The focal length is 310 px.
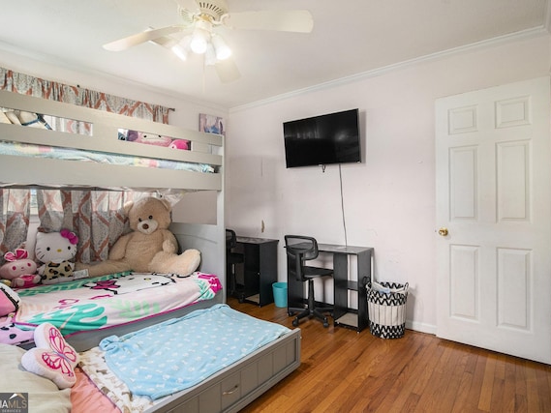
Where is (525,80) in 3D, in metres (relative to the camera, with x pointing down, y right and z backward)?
(-0.93, 1.84, -2.25)

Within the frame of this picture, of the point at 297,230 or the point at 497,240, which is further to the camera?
the point at 297,230

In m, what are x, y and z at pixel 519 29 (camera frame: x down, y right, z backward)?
(-1.34, 1.85, -2.31)

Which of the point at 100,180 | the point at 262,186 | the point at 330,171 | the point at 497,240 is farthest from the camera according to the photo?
the point at 262,186

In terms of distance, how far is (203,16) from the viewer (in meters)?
1.70

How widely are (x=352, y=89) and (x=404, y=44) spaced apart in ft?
2.43

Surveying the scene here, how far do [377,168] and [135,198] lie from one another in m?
2.58

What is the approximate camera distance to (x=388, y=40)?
246cm

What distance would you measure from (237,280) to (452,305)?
2.50 meters

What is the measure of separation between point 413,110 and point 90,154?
2692 mm

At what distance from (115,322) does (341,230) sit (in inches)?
88.3

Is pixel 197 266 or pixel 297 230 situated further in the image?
pixel 297 230

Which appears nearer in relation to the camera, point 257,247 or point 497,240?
point 497,240

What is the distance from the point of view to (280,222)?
383 cm

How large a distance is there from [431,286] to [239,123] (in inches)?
120

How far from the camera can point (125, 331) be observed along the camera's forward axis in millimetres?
2162

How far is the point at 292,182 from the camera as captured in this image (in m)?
3.70

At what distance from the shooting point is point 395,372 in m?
2.11

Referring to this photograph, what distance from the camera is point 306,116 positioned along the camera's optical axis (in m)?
3.58

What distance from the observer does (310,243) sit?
3.27m

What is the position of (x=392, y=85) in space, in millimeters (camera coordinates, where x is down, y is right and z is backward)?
(-1177, 1140, -2978)

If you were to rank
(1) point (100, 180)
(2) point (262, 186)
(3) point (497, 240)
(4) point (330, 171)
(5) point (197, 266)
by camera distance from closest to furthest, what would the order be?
(1) point (100, 180)
(3) point (497, 240)
(5) point (197, 266)
(4) point (330, 171)
(2) point (262, 186)

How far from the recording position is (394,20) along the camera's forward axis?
86.4 inches
